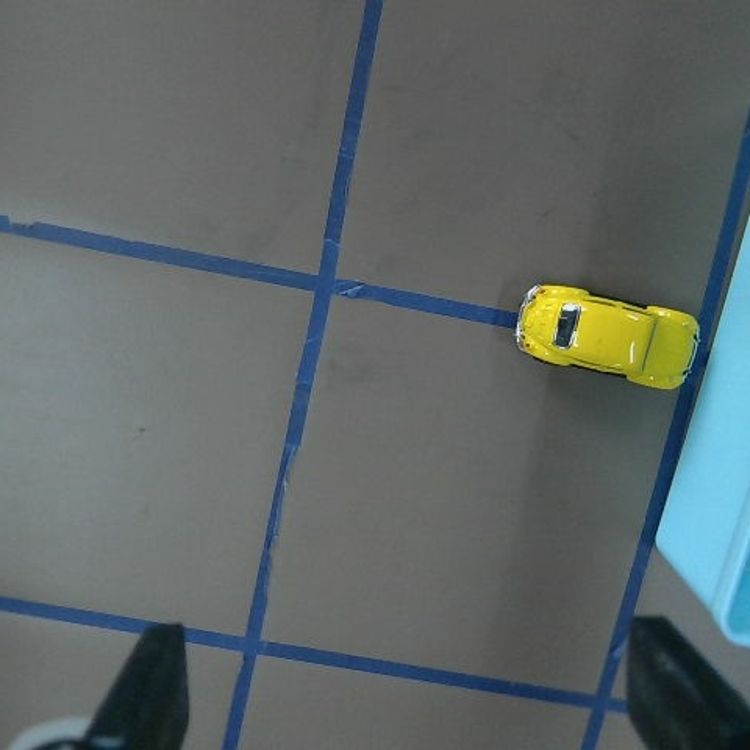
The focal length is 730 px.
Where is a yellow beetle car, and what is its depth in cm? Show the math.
Location: (566, 327)
Edge pixels: (519, 314), (693, 356)
Span in pixels = sqrt((693 - 519)^2 + (356 - 314)^2) = 179 px
Actual span: about 10.7 cm
Depth = focal length * actual span / span in pixels = 730 * 10.7 / 179 = 43.6 cm
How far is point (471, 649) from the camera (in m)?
0.48
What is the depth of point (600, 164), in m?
0.44
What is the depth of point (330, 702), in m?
0.49
